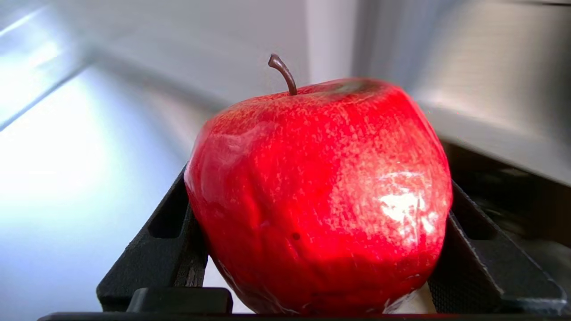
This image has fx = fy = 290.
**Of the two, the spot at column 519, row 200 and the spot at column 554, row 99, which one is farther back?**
That's the spot at column 519, row 200.

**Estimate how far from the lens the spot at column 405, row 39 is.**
335 millimetres from the camera.

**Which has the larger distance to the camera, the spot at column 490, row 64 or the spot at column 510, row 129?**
The spot at column 490, row 64.

